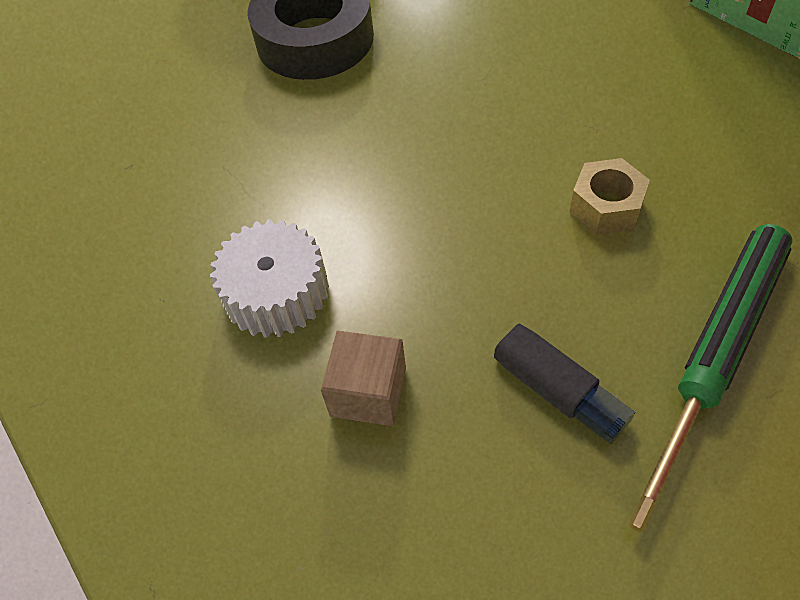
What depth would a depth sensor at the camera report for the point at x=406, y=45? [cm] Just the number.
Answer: 36.6
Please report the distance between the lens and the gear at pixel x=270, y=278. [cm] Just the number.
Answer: 27.5
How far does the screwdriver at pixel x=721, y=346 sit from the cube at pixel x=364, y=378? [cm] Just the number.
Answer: 11.8
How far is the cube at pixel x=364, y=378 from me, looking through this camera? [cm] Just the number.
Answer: 24.7
